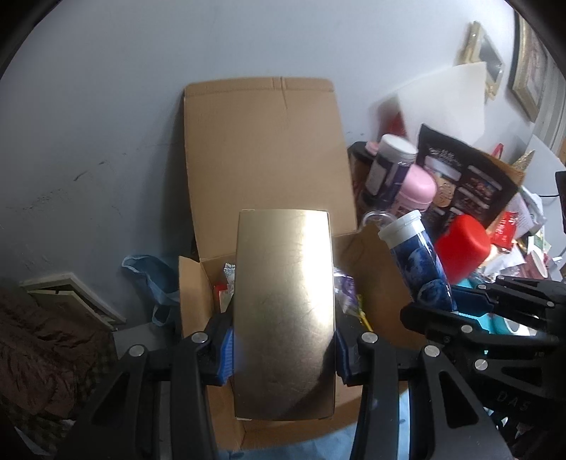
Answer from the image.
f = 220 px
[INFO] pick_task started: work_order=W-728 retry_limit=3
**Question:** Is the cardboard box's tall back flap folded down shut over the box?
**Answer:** No, it's standing up.

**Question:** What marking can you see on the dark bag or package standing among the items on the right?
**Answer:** It has light-coloured printing on its dark surface.

**Question:** Measure the straight-line distance from the point at x=160, y=73 to the open brown cardboard box located at x=269, y=149.
**Answer:** Around 0.200 m

**Question:** Where along the depth axis is the open brown cardboard box located at x=269, y=149, counting from the camera?
**Answer:** Around 0.265 m

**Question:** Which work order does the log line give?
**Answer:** The work order is W-728.

**Question:** How far into the scene is the point at x=270, y=265, counting from the camera?
**Answer:** Around 0.094 m

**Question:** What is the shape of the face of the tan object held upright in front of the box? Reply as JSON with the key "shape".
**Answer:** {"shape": "rectangular"}

**Question:** Say which is more distant from the camera: the point at x=160, y=73 or the point at x=291, y=79.
**Answer:** The point at x=291, y=79

